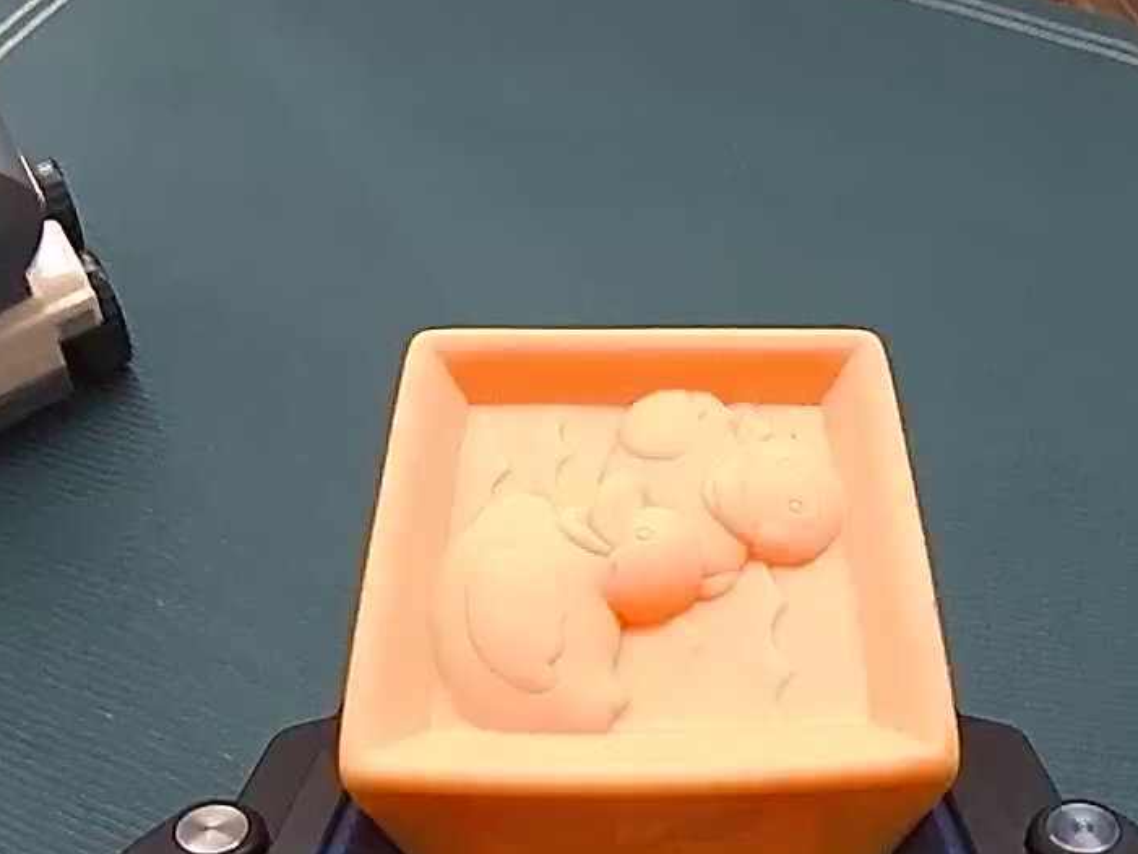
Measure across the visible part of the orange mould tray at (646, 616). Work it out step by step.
Actual span: about 5.4 cm
Edges: (355, 621), (936, 619)
Apparent span = sqrt((936 - 355)^2 + (621 - 619)^2) = 581 px
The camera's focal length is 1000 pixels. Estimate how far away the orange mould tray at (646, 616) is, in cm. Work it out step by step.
Depth = focal length * actual span / apparent span = 1000 * 5.4 / 581 = 9.3 cm
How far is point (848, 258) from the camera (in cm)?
26.8
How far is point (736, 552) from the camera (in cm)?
9.7
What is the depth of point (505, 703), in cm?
8.7
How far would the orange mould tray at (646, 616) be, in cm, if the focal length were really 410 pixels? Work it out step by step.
Depth = focal length * actual span / apparent span = 410 * 5.4 / 581 = 3.8 cm
